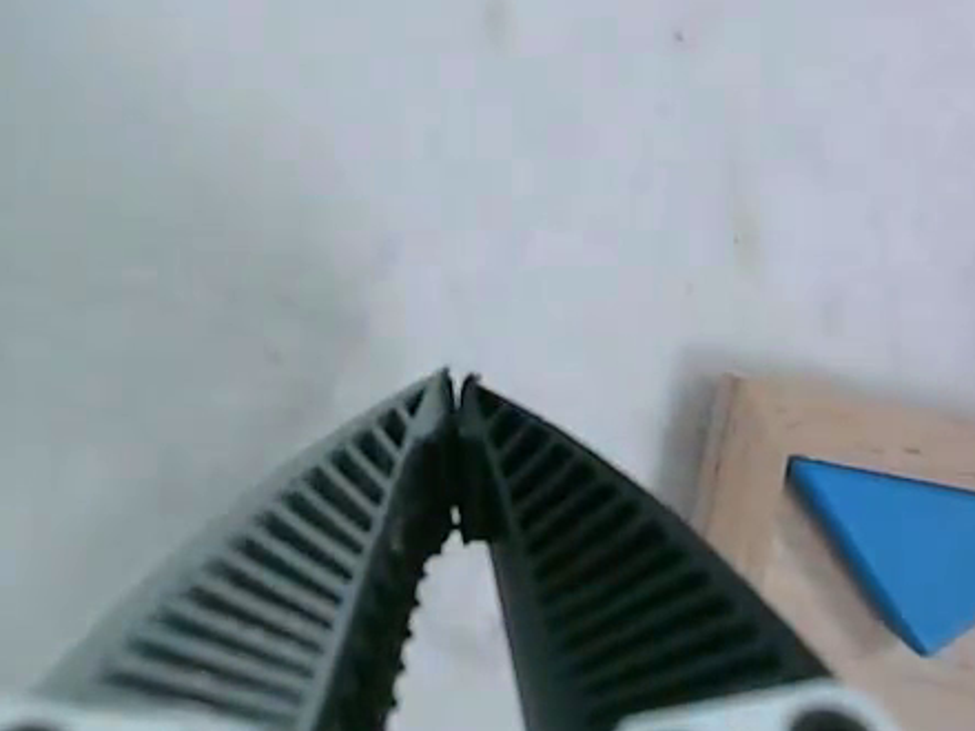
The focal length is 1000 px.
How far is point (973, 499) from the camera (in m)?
0.142
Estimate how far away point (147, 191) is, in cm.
15.0
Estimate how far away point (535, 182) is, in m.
0.152
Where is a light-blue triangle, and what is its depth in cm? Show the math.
Location: (938, 552)
Edge pixels: (917, 652), (950, 489)
Span in the image = sqrt((950 - 917)^2 + (652 - 489)^2) = 166 px
Physical span ≈ 2.3 cm
Depth = focal length * physical span / span in the image = 1000 * 2.3 / 166 = 13.9 cm
